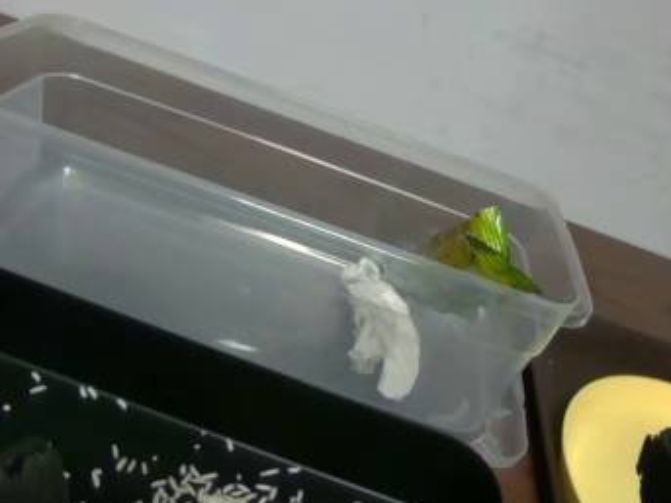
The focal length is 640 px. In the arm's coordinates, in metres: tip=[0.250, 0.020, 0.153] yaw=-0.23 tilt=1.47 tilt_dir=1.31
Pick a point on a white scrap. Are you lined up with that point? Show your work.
White scrap: pixel (386, 341)
Going straight down, the gripper lands: below the picture
Offset right in the picture ≈ 0.056 m
Offset up in the picture ≈ 0.166 m
Picture right, in the arm's axes = (cos(yaw), sin(yaw)) = (cos(-0.23), sin(-0.23)) = (0.974, -0.228)
Picture up, in the arm's axes = (-sin(yaw), cos(yaw)) = (0.228, 0.974)
Move = offset right × picture right + offset up × picture up = 0.056 × (0.974, -0.228) + 0.166 × (0.228, 0.974) = (0.092, 0.149) m
Target = tip + move = (0.250, 0.020) + (0.092, 0.149) = (0.342, 0.169) m
Length of the move = √(0.092² + 0.149²) = 0.175 m
Lined up (within 0.02 m)? 0.175 ≥ 0.02, so no
